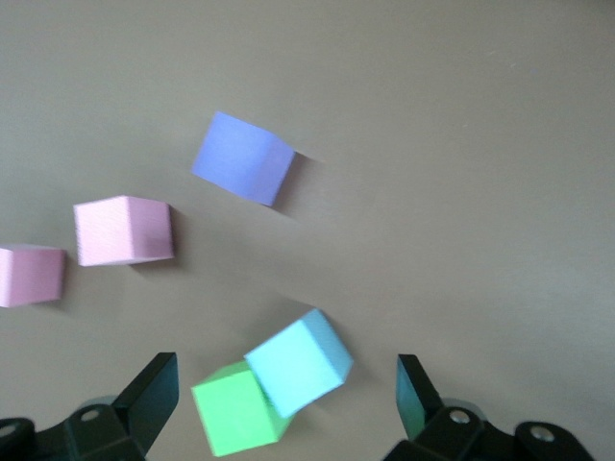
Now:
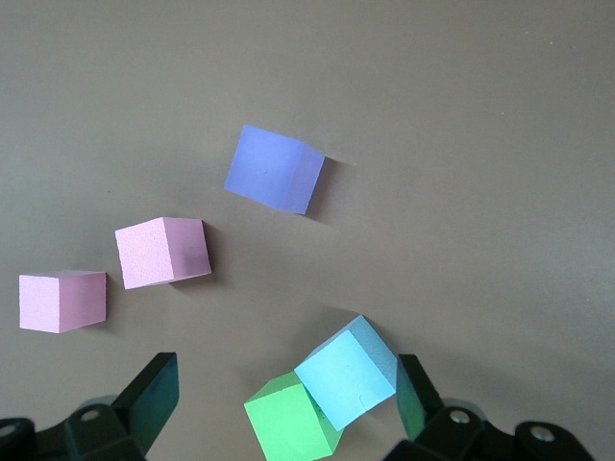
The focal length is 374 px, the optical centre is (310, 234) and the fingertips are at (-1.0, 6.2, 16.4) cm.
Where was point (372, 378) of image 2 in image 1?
[322, 369]
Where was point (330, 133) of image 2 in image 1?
[301, 129]
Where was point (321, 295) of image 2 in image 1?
[279, 286]
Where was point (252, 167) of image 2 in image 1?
[221, 154]
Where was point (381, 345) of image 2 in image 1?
[334, 338]
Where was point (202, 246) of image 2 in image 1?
[165, 229]
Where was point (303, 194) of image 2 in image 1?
[270, 185]
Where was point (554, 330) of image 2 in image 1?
[495, 333]
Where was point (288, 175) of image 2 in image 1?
[256, 165]
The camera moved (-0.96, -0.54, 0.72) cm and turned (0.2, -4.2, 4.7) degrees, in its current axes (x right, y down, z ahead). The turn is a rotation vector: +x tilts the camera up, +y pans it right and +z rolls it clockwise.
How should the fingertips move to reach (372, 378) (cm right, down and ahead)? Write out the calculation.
Match in image 1: (322, 369)
Lens distortion: small, but the point shifts too little to triangulate reliably
Depth ≈ 28.9 cm
Right of the camera = (x - centre x) * depth / focal length = (372 - 310) * 28.9 / 374 = 4.8 cm
Down from the camera = (y - centre y) * depth / focal length = (378 - 234) * 28.9 / 374 = 11.1 cm
From the fingertips = (right, down, depth) - fingertips = (4.8, 11.1, 28.9) - (-1.0, 6.2, 16.4) = (5.8, 4.9, 12.5) cm
Between the fingers? no
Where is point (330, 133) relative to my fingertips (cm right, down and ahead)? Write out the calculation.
Match in image 1: (301, 129)
Lens distortion: small
With the camera's turn undone = (301, 129) rotated by (-0.2, 4.2, -4.7) degrees = (320, 130)
Shift in x = 320 - 330 = -10 px
Pixels from centre = 320 - 310 = 10 px
Depth = (focal length * move right - pixels from centre * move ahead) / shift = (374 * (-0.96) - 10 * 0.72) / (-10) = (-359.04 - 7.2) / (-10) = -366.24 / (-10) = 36.6 cm
Right of the camera = (x - centre x) * depth / focal length = (330 - 310) * 36.6 / 374 = 2.0 cm
Down from the camera = (y - centre y) * depth / focal length = (133 - 234) * 36.6 / 374 = -9.9 cm
From the fingertips = (right, down, depth) - fingertips = (2.0, -9.9, 36.6) - (-1.0, 6.2, 16.4) = (3.0, -16.1, 20.2) cm
Between the fingers? no
